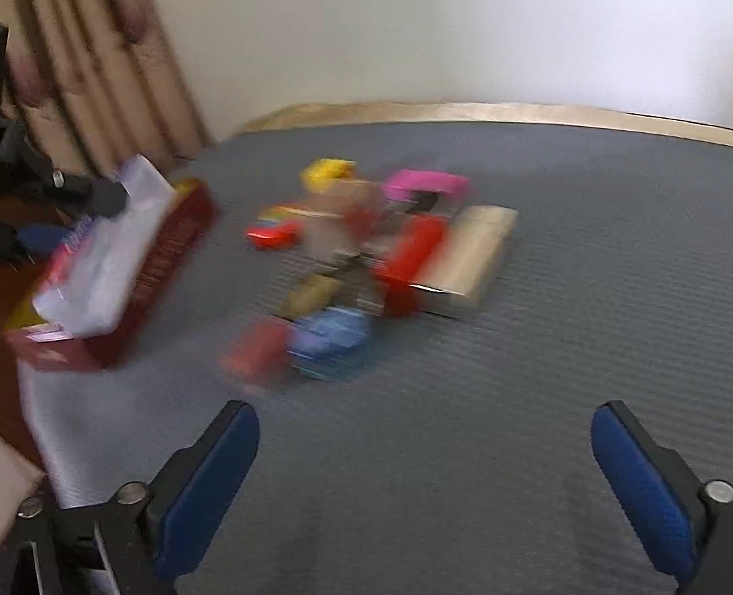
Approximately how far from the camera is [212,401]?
0.829 feet

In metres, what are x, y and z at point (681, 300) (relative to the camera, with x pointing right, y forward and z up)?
(0.180, 0.189, -0.003)

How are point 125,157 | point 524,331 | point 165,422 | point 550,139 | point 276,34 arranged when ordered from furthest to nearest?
point 125,157
point 276,34
point 550,139
point 165,422
point 524,331

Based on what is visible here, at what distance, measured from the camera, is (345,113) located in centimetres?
63.0

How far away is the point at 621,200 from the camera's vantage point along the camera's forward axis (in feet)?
0.886

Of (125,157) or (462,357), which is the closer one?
(462,357)

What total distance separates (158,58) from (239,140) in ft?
1.261

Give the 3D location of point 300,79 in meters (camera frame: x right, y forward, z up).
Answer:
(-0.129, 0.664, 0.387)

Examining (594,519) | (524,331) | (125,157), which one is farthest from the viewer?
(125,157)

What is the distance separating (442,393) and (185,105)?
3.299 feet

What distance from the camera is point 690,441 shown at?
13.5 centimetres

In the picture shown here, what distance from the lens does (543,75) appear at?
42.4 cm

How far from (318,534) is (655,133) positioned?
0.455 m

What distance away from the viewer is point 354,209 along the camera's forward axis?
28.1 cm

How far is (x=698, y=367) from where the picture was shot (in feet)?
0.516

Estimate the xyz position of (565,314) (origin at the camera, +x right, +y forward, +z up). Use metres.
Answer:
(0.112, 0.216, -0.010)

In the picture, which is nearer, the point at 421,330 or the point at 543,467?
the point at 543,467

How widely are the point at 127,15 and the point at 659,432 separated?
116.1cm

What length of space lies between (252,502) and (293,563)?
4.2 centimetres

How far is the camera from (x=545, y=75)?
1.384 ft

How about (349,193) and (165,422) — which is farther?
(349,193)

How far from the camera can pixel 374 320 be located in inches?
10.30

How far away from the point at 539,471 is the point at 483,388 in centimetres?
5.4
